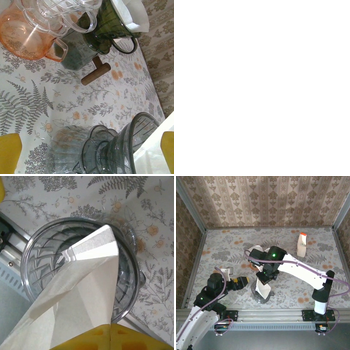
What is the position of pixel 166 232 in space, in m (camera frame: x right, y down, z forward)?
(0.135, -0.052, 0.273)

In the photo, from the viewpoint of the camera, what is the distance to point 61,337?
10.4 centimetres

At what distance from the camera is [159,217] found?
0.27 meters

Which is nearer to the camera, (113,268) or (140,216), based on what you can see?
(113,268)

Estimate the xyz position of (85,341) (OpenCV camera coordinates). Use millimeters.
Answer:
(-1, 34, 71)

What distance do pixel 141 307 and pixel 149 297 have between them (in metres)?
0.03

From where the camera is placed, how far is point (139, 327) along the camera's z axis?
0.34 meters

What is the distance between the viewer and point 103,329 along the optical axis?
0.267 feet

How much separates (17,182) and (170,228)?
278mm

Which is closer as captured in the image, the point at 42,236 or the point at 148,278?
the point at 42,236

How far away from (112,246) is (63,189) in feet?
0.81

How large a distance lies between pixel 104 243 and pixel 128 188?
220 mm

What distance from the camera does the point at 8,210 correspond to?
331 mm

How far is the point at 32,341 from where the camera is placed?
99mm

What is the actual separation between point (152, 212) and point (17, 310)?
1.170ft

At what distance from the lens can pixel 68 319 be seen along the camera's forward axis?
0.11 meters

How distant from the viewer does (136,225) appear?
0.28 metres

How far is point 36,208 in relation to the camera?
317 millimetres

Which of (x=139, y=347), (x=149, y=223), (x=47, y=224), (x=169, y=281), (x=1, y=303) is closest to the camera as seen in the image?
(x=139, y=347)

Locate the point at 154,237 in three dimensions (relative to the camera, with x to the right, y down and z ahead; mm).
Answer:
(118, -44, 280)

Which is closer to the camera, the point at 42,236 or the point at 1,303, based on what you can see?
the point at 42,236

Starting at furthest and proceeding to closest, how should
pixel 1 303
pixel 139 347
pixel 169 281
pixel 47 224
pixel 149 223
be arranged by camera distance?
pixel 1 303
pixel 169 281
pixel 149 223
pixel 47 224
pixel 139 347

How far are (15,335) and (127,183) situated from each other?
0.26 meters
